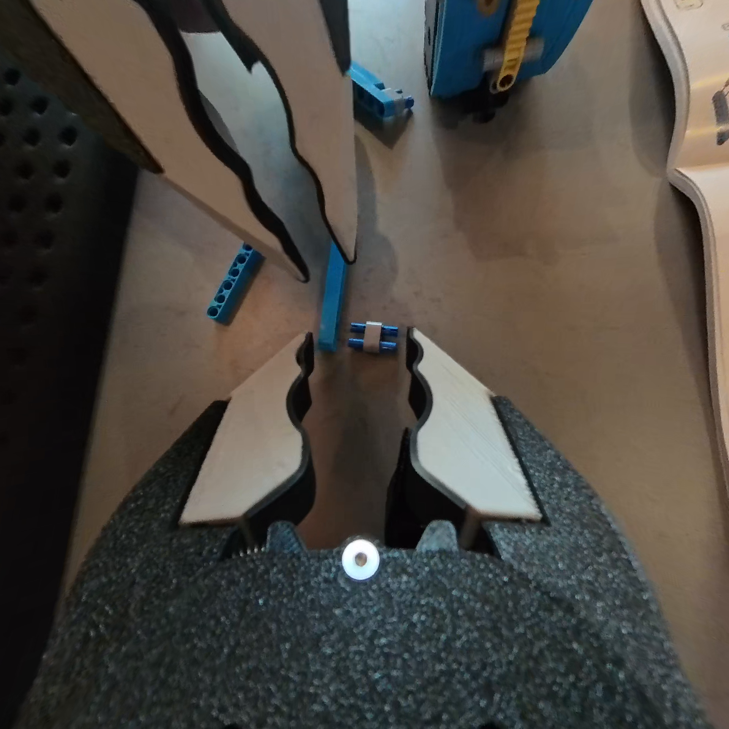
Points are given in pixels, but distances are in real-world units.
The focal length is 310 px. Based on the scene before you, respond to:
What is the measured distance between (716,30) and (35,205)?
356mm

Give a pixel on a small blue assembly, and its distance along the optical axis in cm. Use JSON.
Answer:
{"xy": [378, 94], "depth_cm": 16.3}

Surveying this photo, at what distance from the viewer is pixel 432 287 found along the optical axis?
158 mm

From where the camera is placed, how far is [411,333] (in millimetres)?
129

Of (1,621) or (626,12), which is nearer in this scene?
(1,621)

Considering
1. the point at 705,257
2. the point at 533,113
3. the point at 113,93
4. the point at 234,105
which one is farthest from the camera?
the point at 234,105

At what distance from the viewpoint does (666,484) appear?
0.131 metres

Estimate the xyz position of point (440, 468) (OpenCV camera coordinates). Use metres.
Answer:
(0.018, 0.024, 0.072)

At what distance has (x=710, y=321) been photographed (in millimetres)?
132

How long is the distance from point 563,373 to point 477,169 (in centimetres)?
11.6

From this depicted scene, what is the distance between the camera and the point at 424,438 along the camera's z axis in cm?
7.9

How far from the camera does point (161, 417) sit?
6.51 inches

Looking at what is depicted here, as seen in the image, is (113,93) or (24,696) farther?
(24,696)

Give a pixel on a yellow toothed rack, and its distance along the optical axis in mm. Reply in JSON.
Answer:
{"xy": [519, 37], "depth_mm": 123}

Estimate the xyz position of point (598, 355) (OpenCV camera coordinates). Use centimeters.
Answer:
(10.9, -0.4, 14.2)

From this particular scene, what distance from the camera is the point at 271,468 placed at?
0.236 ft

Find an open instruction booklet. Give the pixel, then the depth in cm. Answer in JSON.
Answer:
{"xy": [714, 194], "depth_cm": 13.4}

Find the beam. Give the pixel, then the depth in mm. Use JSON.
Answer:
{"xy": [333, 303], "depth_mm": 154}

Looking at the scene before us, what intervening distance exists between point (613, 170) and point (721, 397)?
0.118 m

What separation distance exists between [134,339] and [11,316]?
5.9 centimetres

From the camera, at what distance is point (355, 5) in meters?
0.191
